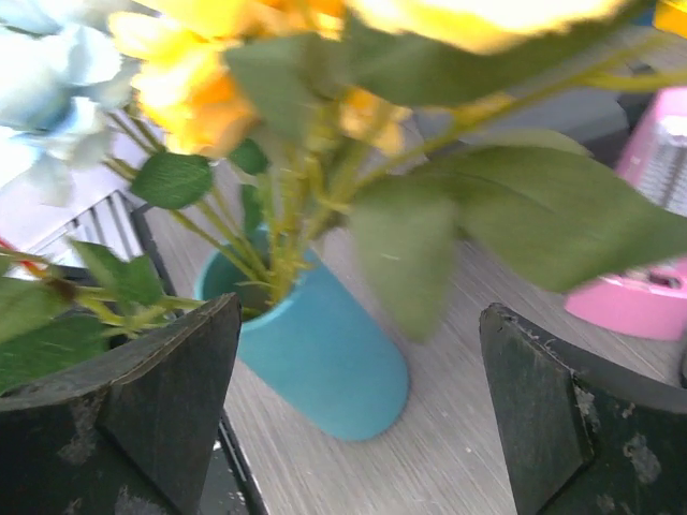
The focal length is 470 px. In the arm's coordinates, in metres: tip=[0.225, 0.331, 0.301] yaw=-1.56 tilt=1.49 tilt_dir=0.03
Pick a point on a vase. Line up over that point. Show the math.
Vase: pixel (315, 346)
Going straight down, the gripper lands at: (460, 473)
Offset right in the picture: about -0.062 m
Offset up in the picture: about 0.045 m
Picture right, in the arm's axes = (cos(yaw), sin(yaw)) = (cos(-1.56), sin(-1.56)) = (0.011, -1.000)
Picture up, in the arm's axes = (-sin(yaw), cos(yaw)) = (1.000, 0.011)
Move = offset right * picture right + offset up * picture up = -0.062 * (0.011, -1.000) + 0.045 * (1.000, 0.011) = (0.044, 0.062) m
New position = tip + move = (0.225, 0.331) + (0.044, 0.062) = (0.269, 0.393) m
Length of the move = sqrt(0.044^2 + 0.062^2) = 0.076 m
Lined up to begin with (within 0.02 m)? 0.076 >= 0.02, so no
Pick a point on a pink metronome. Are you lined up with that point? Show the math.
Pink metronome: pixel (637, 303)
Going straight down, the gripper lands at: (460, 473)
Offset right in the picture: about 0.154 m
Offset up in the picture: about 0.105 m
Picture right, in the arm's axes = (cos(yaw), sin(yaw)) = (cos(-1.56), sin(-1.56)) = (0.011, -1.000)
Picture up, in the arm's axes = (-sin(yaw), cos(yaw)) = (1.000, 0.011)
Move = offset right * picture right + offset up * picture up = 0.154 * (0.011, -1.000) + 0.105 * (1.000, 0.011) = (0.107, -0.153) m
New position = tip + move = (0.225, 0.331) + (0.107, -0.153) = (0.332, 0.178) m
Length of the move = sqrt(0.107^2 + (-0.153)^2) = 0.187 m
Lined up (within 0.02 m)? 0.187 >= 0.02, so no
